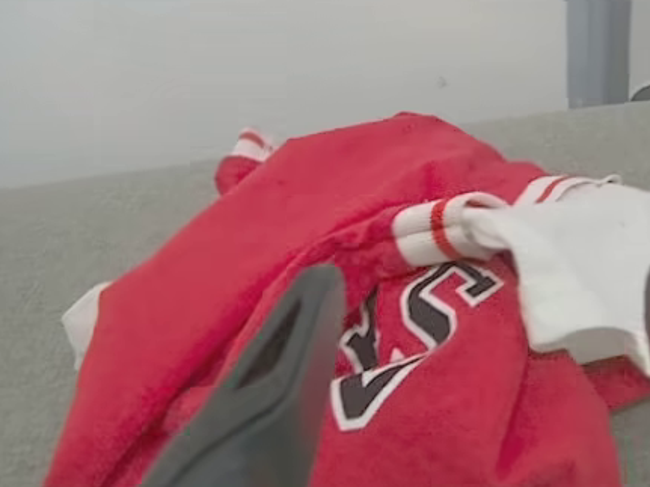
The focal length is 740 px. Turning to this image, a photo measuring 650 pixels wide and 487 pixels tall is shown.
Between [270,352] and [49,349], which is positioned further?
[49,349]

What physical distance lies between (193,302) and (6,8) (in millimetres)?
421

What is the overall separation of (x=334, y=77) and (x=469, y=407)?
1.419 ft

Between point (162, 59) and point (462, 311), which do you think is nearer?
point (462, 311)

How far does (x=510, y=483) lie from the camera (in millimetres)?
179

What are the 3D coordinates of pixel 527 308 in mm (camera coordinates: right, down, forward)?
(54, 18, 197)

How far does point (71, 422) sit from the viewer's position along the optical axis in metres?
0.218

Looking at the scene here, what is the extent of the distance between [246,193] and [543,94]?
392 mm

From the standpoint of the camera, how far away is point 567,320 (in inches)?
7.49

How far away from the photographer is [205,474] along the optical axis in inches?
3.09

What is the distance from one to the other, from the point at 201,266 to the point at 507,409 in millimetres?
101

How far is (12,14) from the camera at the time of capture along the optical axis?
564 millimetres

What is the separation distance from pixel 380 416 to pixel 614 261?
8.1cm

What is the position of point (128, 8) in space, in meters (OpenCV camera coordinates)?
(-0.134, -0.166, 0.557)

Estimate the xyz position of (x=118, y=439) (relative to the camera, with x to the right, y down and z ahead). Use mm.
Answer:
(-52, 51, 211)

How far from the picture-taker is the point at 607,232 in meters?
0.215

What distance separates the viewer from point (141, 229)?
0.379m

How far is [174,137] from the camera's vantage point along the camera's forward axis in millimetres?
615

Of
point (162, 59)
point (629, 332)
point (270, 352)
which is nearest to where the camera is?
point (270, 352)

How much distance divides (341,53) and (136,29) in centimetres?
14.5

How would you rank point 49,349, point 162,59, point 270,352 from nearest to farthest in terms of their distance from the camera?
point 270,352, point 49,349, point 162,59

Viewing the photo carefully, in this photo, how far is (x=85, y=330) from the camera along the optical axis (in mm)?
242

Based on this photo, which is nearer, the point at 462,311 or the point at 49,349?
the point at 462,311
